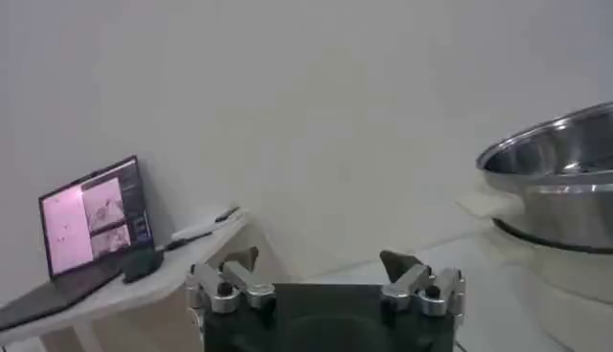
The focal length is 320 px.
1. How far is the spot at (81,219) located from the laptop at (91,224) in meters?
0.038 meters.
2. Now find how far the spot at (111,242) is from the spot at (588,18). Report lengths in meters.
1.141 meters.
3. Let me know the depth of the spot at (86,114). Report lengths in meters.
0.870 meters.
